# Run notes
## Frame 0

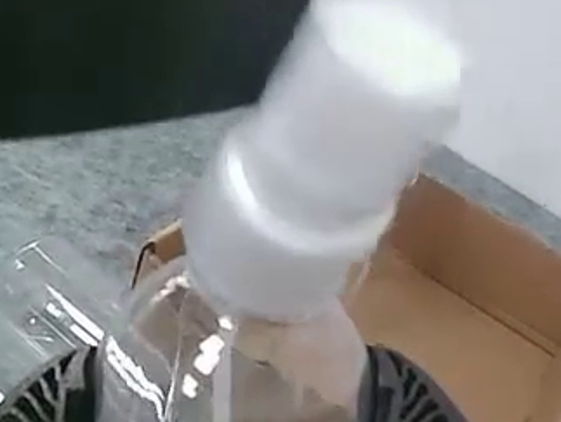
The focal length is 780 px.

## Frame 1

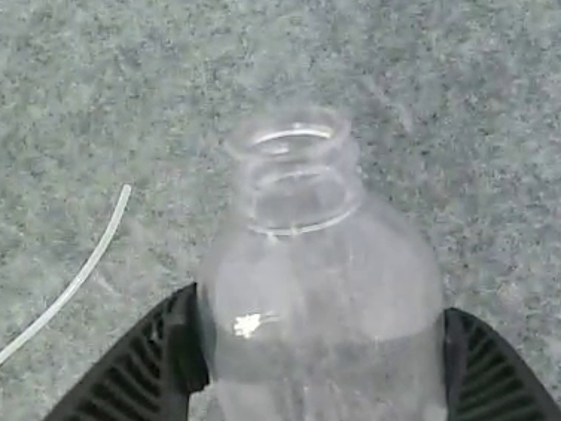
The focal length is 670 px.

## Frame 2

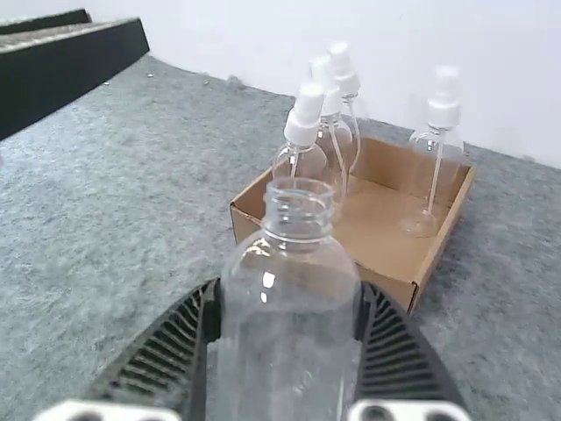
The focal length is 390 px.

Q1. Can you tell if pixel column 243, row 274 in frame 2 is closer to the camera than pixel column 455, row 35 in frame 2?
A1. yes

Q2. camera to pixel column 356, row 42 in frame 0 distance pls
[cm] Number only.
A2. 8

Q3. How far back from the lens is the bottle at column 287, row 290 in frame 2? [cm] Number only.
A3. 12

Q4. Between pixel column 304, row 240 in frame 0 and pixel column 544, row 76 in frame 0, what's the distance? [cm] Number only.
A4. 41

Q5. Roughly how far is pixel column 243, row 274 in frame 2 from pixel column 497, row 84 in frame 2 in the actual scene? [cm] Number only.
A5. 43

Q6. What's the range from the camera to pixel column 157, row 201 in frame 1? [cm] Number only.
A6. 27

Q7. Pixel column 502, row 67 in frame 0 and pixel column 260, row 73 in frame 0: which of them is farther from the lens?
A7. pixel column 502, row 67 in frame 0

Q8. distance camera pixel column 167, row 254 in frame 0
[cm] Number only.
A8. 29

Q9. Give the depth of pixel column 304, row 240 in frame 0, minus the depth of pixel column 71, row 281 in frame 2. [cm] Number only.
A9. -24

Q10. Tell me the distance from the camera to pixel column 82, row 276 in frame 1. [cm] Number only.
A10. 27

